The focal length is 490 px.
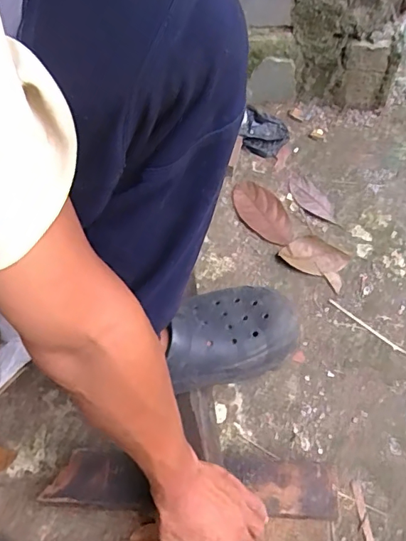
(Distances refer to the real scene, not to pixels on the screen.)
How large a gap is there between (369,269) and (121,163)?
0.633 m

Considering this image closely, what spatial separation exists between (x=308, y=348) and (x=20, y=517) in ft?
1.521

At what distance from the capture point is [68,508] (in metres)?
0.678

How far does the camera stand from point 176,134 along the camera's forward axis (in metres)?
0.277

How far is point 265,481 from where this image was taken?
24.04 inches

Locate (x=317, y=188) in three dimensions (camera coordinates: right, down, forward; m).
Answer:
(0.211, -0.153, 0.886)

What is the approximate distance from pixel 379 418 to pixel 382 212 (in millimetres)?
354

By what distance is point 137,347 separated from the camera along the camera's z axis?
0.334 meters

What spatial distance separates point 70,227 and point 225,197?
1.983 ft

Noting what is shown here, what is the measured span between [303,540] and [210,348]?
307 mm

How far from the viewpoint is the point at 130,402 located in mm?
358

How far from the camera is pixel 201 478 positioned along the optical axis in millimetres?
510

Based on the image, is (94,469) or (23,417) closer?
(94,469)

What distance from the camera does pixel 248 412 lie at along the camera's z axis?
725 mm

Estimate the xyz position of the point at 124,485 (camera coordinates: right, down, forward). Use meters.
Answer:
(-0.096, 0.262, 0.616)

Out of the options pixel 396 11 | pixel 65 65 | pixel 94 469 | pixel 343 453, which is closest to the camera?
pixel 65 65

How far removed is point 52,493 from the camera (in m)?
0.613

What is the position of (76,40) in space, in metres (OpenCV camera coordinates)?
(-0.062, -0.113, 0.235)

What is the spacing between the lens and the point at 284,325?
55.9cm

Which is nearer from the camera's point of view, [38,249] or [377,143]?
[38,249]

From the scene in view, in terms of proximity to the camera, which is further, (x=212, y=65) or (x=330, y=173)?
(x=330, y=173)

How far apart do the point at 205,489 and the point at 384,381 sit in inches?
14.52

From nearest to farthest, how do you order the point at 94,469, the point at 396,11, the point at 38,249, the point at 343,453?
the point at 38,249 < the point at 94,469 < the point at 343,453 < the point at 396,11
